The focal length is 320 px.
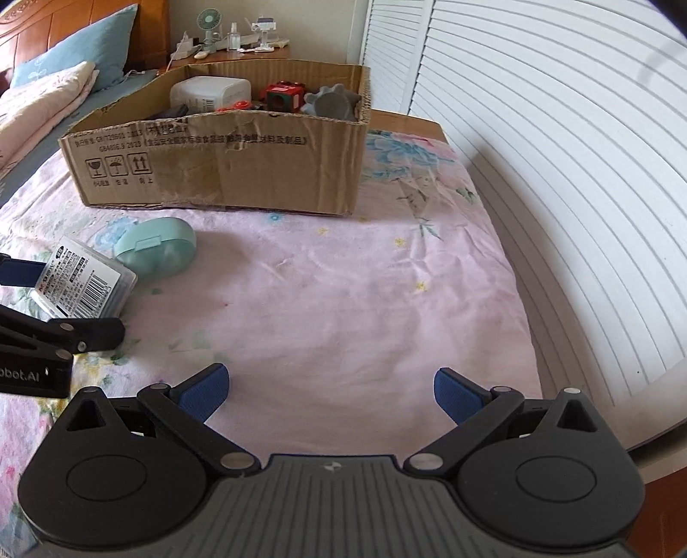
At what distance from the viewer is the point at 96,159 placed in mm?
185

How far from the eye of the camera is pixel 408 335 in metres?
0.176

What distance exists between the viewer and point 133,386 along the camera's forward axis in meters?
0.141

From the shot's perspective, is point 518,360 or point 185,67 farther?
point 185,67

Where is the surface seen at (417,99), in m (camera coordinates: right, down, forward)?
(0.197, -0.459, 0.638)

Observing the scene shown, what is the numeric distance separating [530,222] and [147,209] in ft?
1.411

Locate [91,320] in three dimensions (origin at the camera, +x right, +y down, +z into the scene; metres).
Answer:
(-0.122, 0.013, 0.127)

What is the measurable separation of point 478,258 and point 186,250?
200 millimetres

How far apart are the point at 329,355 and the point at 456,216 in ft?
0.526

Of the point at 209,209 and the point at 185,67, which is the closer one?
the point at 209,209

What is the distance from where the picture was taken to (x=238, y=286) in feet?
0.617

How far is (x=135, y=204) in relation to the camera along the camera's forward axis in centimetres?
22.4

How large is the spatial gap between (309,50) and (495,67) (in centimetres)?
117.0

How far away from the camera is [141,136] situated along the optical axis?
0.577ft

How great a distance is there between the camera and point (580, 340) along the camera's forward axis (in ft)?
0.904

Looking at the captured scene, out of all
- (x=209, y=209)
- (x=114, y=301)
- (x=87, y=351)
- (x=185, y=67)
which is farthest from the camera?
(x=185, y=67)

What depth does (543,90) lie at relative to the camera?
0.903 feet

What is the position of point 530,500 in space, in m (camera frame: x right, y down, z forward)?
(0.036, 0.038, 0.041)

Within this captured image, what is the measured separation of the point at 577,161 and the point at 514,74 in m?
0.174

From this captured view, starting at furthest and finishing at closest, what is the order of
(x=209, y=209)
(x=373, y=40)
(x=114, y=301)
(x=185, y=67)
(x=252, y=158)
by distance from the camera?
(x=373, y=40), (x=185, y=67), (x=209, y=209), (x=252, y=158), (x=114, y=301)

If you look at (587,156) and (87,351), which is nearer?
(87,351)

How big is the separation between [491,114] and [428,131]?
0.427ft

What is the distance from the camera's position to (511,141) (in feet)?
1.193
